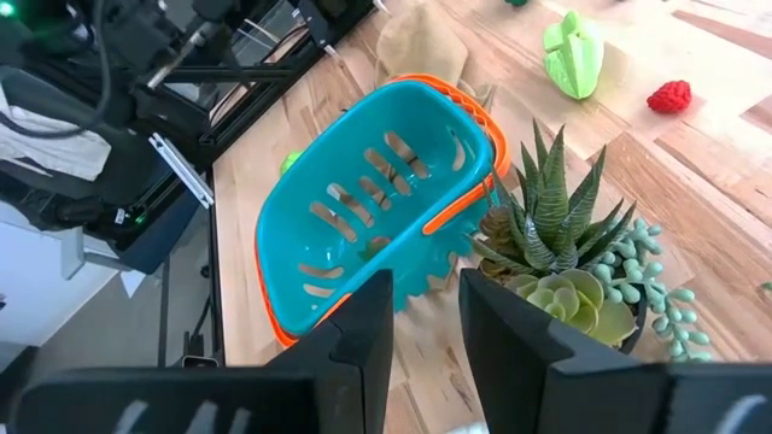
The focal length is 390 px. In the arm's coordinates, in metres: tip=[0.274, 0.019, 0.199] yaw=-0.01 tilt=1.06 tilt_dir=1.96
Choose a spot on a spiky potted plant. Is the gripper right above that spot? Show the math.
Spiky potted plant: at (561, 258)
Spot straight below the gripper: (593, 388)
Error right in the image ≈ 0.015 m, after correcting for the viewing angle (in raw pixels, the point is left of the landing spot)
Error up in the image ≈ 0.054 m
Image right, in the arm's axes = (cos(yaw), sin(yaw)) = (cos(-0.01), sin(-0.01)) = (1.000, -0.010)
Image up, in the arm's axes = (-sin(yaw), cos(yaw)) = (0.010, 1.000)
Move = error right · image right + error up · image up = 0.015 · (1.000, -0.010) + 0.054 · (0.010, 1.000) = (0.016, 0.054) m
Goal = tip + move = (0.274, 0.019) + (0.016, 0.054) = (0.290, 0.073) m
Length of the move = √(0.016² + 0.054²) = 0.056 m
Lined up (within 0.02 m)? 0.056 ≥ 0.02, so no
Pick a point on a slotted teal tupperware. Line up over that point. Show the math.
Slotted teal tupperware: at (304, 247)
Spot straight below the gripper: (593, 388)
Error right in the image ≈ -0.230 m
Error up in the image ≈ 0.151 m
Image right, in the arm's axes = (cos(yaw), sin(yaw)) = (cos(-0.01), sin(-0.01)) = (1.000, -0.010)
Image up, in the arm's axes = (-sin(yaw), cos(yaw)) = (0.010, 1.000)
Move = error right · image right + error up · image up = -0.230 · (1.000, -0.010) + 0.151 · (0.010, 1.000) = (-0.228, 0.153) m
Goal = tip + move = (0.274, 0.019) + (-0.228, 0.153) = (0.046, 0.172) m
Length of the move = √((-0.228)² + 0.153²) = 0.275 m
Lined up already (within 0.02 m)? 0.275 ≥ 0.02, so no
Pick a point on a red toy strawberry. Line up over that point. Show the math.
Red toy strawberry: at (668, 100)
Spot straight below the gripper: (593, 388)
Error right in the image ≈ 0.106 m
Error up in the image ≈ 0.188 m
Image right, in the arm's axes = (cos(yaw), sin(yaw)) = (cos(-0.01), sin(-0.01)) = (1.000, -0.010)
Image up, in the arm's axes = (-sin(yaw), cos(yaw)) = (0.010, 1.000)
Move = error right · image right + error up · image up = 0.106 · (1.000, -0.010) + 0.188 · (0.010, 1.000) = (0.108, 0.187) m
Goal = tip + move = (0.274, 0.019) + (0.108, 0.187) = (0.382, 0.206) m
Length of the move = √(0.108² + 0.187²) = 0.216 m
Lined up already (within 0.02 m)? 0.216 ≥ 0.02, so no
